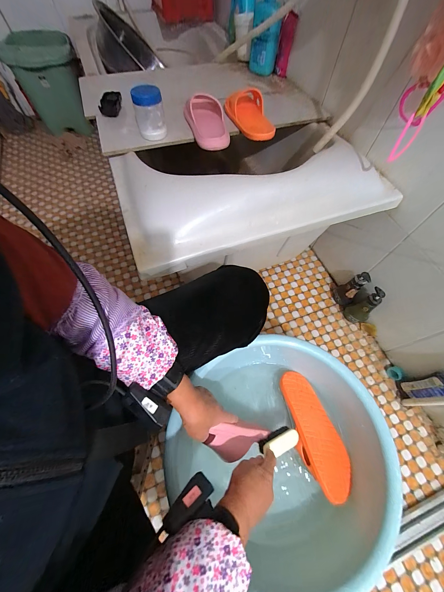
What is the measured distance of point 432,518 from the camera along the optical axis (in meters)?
0.595

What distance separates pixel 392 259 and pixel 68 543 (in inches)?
34.15

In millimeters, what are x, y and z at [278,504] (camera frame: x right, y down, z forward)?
(126, 469, 515)

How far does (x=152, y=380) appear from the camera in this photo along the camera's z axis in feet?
1.095

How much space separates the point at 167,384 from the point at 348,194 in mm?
572

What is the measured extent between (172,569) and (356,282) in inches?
32.02

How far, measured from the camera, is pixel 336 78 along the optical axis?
0.667 m

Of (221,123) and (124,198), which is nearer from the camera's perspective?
(124,198)

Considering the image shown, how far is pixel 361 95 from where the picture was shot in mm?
484

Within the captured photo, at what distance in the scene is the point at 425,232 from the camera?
55.9cm

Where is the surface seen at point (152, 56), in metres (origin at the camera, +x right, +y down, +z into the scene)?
(-0.371, -1.271, 1.217)

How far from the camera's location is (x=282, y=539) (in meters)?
0.476

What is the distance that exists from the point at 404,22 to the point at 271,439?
32.30 inches

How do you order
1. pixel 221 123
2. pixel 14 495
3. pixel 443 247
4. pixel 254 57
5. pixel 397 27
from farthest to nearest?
1. pixel 254 57
2. pixel 221 123
3. pixel 443 247
4. pixel 397 27
5. pixel 14 495

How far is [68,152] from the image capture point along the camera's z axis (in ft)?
4.183

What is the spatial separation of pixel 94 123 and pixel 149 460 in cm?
101.3

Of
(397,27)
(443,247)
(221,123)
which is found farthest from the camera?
(221,123)

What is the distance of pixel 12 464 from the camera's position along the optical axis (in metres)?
0.140

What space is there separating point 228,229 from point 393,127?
1.556 feet

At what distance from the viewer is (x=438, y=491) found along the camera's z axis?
636 mm

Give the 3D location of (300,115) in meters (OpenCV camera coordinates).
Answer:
(0.258, -0.592, 0.753)

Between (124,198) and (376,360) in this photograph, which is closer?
(124,198)
